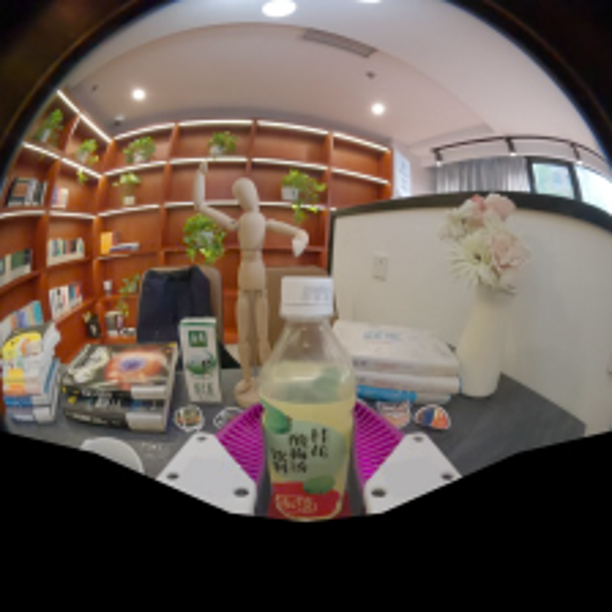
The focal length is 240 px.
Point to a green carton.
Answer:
[200, 351]

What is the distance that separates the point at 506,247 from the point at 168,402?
0.555 meters

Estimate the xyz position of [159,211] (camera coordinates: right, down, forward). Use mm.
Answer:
(-1479, -930, 1918)

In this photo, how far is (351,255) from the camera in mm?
1107

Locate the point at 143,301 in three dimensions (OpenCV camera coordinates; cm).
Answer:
(-64.5, -1.1, 77.7)

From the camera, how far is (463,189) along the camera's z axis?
2.079 meters

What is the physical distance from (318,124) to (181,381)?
8.848 ft

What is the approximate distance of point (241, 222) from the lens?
288mm

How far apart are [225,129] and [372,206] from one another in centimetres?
200.2

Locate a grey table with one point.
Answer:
(520, 416)

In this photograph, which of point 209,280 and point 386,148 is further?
point 386,148

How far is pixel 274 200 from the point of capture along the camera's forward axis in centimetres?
222.2

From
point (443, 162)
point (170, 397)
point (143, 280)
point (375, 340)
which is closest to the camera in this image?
point (170, 397)

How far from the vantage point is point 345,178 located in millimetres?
2379

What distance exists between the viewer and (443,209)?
0.582m

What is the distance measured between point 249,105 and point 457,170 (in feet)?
7.962

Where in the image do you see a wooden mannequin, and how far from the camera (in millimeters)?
(252, 260), 305 millimeters

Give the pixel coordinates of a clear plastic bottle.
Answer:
[307, 405]

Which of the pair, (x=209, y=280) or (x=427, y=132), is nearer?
(x=209, y=280)

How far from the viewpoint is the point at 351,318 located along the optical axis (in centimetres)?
111.9

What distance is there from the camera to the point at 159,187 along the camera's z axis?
182.9 centimetres
